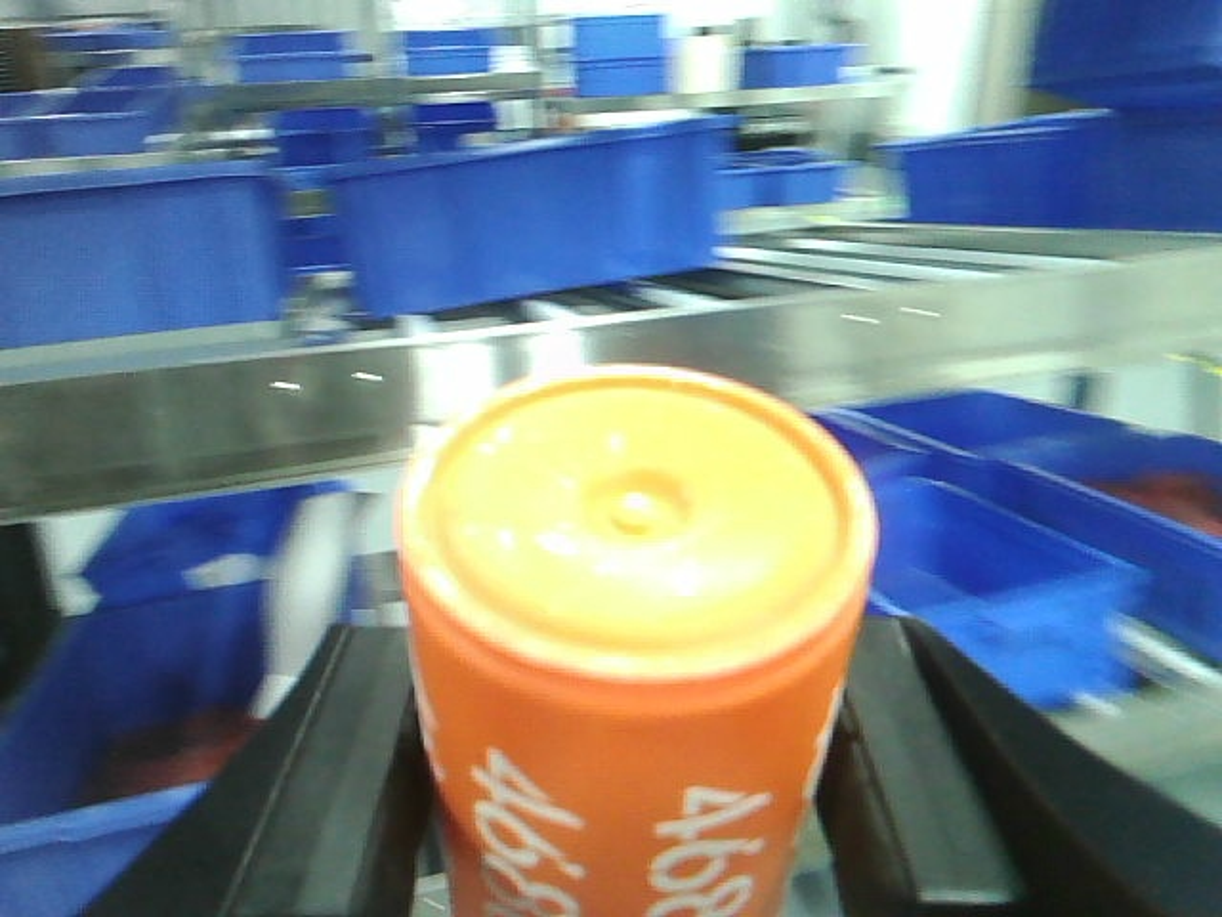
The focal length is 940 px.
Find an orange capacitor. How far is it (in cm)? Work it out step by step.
Pixel: (634, 575)
Edge pixels: (411, 640), (854, 640)
Apparent size = 854 - 411 = 443 px
Real size ≈ 4.0 cm
Distance from the camera = focal length · real size / apparent size = 940 · 4.0 / 443 = 8.5 cm
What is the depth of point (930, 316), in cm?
87.5
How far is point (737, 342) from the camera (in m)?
0.83
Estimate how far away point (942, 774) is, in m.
0.09
